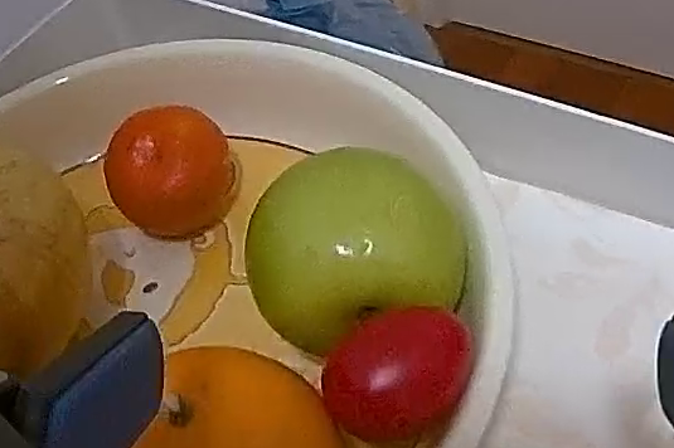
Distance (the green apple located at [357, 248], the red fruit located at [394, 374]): 3.2 centimeters.
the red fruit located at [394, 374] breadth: 3.3 centimeters.
